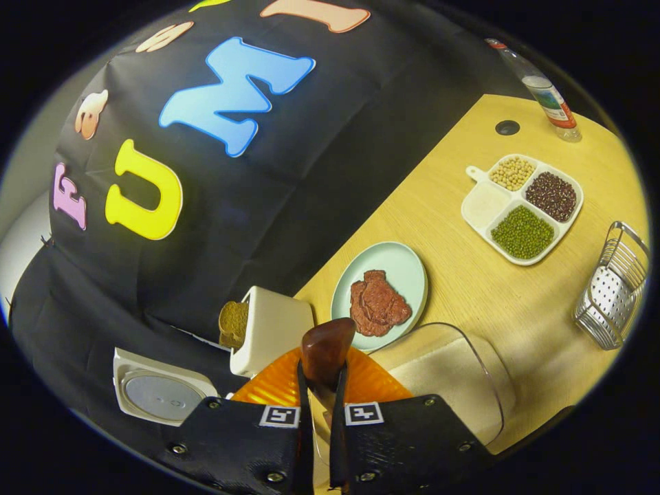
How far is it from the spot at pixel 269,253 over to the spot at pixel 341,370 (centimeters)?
Straight-line distance, the spot at pixel 269,253 to the spot at pixel 341,370: 51.4 cm.

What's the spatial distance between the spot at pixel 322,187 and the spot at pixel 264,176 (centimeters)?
As the crow flies, the spot at pixel 322,187 to the spot at pixel 264,176 is 13.8 cm.

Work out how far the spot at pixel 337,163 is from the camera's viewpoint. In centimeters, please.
The spot at pixel 337,163 lies at roughly 46.1 cm from the camera.

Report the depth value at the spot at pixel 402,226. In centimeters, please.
Seen from the camera, the spot at pixel 402,226 lies at a depth of 40.2 cm.

